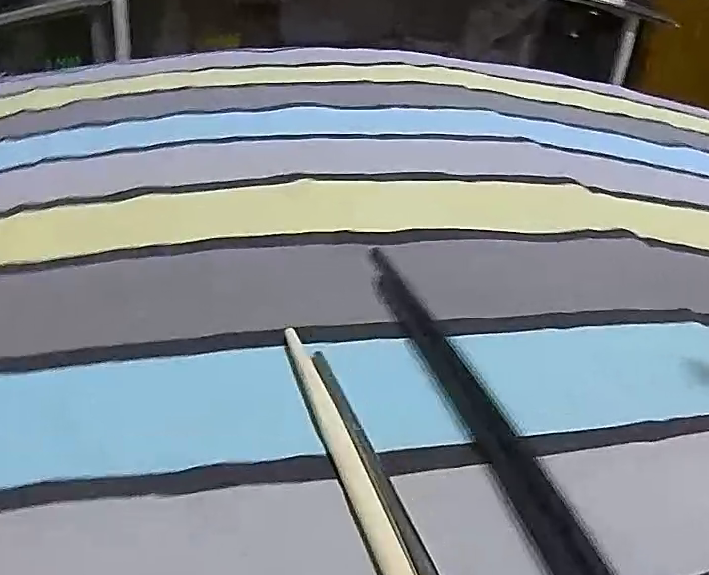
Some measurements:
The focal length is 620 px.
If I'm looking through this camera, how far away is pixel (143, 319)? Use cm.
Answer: approx. 19.1 cm
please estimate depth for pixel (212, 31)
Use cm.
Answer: approx. 132.1 cm
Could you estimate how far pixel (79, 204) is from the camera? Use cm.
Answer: approx. 25.1 cm
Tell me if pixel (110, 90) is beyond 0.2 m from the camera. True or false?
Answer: true
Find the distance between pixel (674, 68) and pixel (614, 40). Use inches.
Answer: approx. 8.8 in
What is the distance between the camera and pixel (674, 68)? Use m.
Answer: approx. 1.340 m
